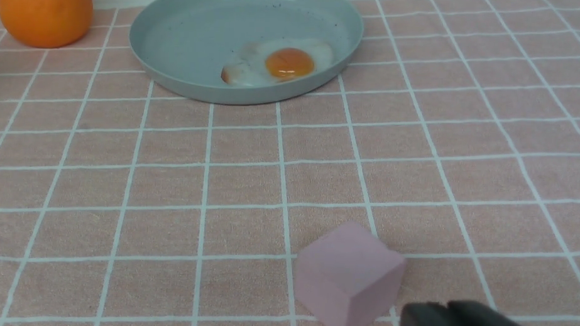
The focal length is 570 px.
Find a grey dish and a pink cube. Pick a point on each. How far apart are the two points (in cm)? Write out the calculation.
Grey dish: pixel (191, 34), depth ≈ 48.6 cm
Pink cube: pixel (347, 277), depth ≈ 24.0 cm
Difference across the image ≈ 19.3 cm
Depth difference = 48.6 - 24.0 = 24.6 cm
Straight-line distance = √(difference across the image² + depth difference²) = √(19.3² + 24.6²) = 31.3 cm
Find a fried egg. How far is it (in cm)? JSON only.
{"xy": [283, 63], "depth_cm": 42.7}
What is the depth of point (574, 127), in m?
0.366
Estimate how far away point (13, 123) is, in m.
0.410
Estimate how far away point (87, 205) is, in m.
0.341
